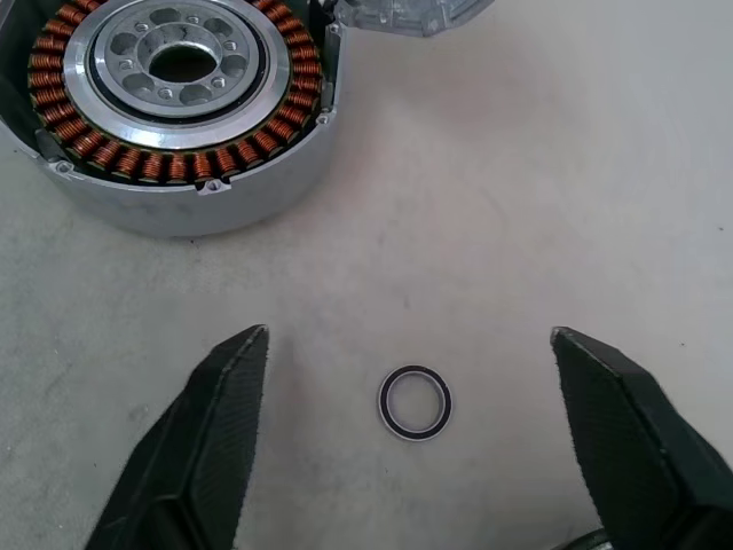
[request] distance from camera to the spot at 541,225 (inches)?
[reply] 5.9 inches
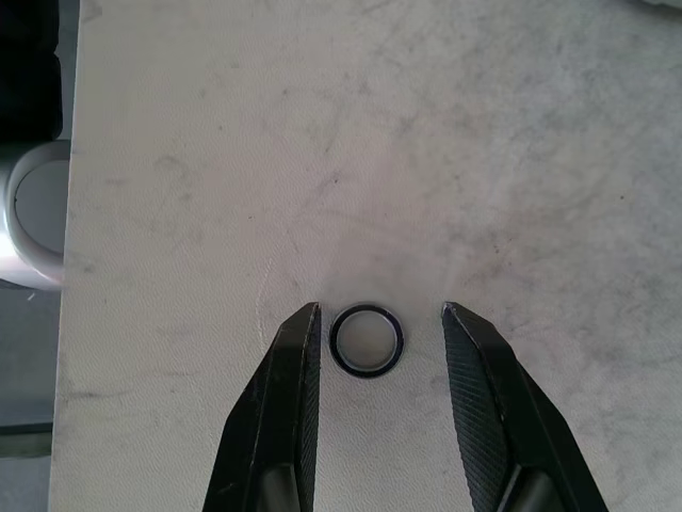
[request] distance from camera to the spot at 595,441 (inches)?
[reply] 4.2 inches
